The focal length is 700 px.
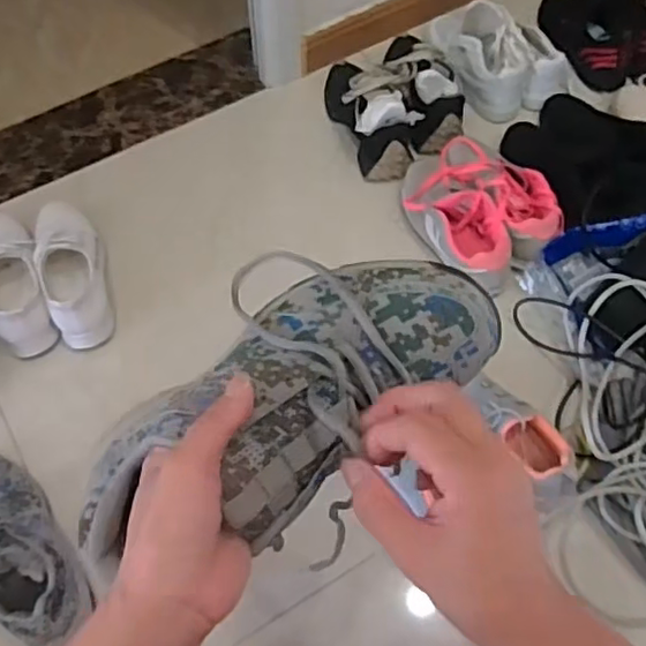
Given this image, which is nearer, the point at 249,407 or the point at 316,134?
the point at 249,407

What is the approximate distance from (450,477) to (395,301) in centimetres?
10.9

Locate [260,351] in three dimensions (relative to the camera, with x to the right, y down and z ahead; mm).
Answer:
(-36, 16, 394)

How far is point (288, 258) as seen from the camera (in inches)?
17.06

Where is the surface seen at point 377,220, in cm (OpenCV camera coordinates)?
(8.7, -16.3, 111.3)

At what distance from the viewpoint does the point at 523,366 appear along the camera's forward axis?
0.977m

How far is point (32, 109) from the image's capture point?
4.340 ft

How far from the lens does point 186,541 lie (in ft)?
1.067

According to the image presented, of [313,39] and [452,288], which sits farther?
[313,39]

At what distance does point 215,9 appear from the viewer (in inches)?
54.14

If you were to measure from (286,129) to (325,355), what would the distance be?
2.988 feet

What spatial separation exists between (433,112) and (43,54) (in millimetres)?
785

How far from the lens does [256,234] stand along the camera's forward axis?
1.143 m

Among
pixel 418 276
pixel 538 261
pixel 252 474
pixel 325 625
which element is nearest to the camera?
pixel 252 474

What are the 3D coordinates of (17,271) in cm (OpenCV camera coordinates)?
(-46.2, -7.8, 104.2)

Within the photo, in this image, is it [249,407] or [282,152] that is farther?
[282,152]

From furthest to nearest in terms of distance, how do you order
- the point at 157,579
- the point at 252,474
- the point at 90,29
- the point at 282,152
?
the point at 90,29
the point at 282,152
the point at 252,474
the point at 157,579

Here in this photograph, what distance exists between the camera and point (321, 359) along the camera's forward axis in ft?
1.224

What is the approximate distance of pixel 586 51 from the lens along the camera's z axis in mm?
1245

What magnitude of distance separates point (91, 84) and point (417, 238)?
2.424 ft

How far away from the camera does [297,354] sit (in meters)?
0.384

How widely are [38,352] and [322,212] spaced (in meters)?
0.490

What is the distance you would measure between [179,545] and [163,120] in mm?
1036
